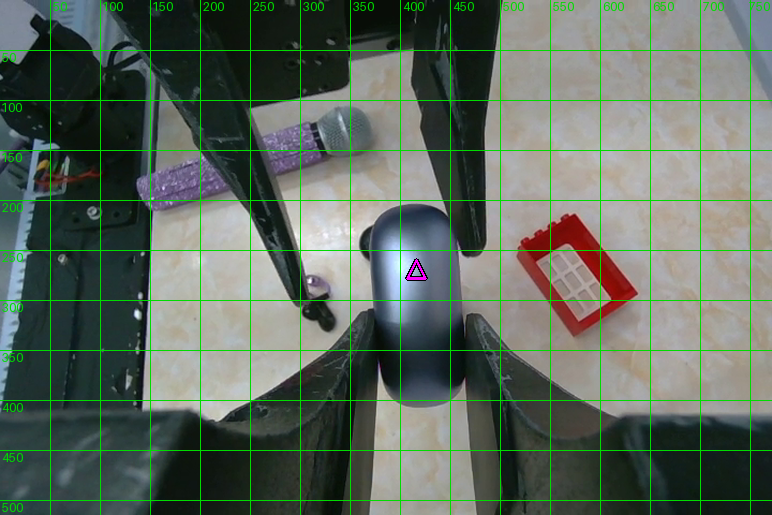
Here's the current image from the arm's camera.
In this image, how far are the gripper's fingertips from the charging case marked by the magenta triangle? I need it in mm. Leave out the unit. 23
